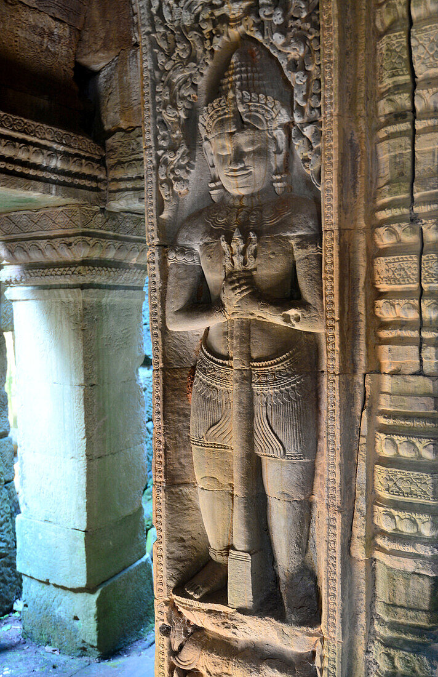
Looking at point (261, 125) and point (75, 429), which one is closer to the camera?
point (261, 125)

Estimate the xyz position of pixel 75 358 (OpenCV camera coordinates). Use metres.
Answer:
(-1.10, 0.15, 4.40)

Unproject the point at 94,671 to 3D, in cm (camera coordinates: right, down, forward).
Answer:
(-94, 250, 429)

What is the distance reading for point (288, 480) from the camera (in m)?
2.93

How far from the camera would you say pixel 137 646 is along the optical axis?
182 inches

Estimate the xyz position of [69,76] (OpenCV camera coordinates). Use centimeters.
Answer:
(-109, -191, 414)

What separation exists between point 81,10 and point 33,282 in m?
2.03

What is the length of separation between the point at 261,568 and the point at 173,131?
246 centimetres

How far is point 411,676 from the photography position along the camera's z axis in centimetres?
271

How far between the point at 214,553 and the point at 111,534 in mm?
1644

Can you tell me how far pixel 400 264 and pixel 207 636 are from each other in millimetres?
2311

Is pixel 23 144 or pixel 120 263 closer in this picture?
pixel 23 144

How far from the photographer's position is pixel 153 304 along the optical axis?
3346 mm

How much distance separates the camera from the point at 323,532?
2.89 m

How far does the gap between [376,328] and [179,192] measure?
134cm

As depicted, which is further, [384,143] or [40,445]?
[40,445]

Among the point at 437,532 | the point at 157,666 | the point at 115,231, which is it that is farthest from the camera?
the point at 115,231

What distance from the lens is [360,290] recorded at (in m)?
2.78

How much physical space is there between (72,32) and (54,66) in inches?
12.4

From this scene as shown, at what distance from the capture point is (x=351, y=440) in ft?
9.30

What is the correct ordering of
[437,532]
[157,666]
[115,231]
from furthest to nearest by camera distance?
[115,231] → [157,666] → [437,532]

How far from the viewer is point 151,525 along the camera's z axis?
6523 millimetres

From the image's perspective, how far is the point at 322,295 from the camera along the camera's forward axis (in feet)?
9.23
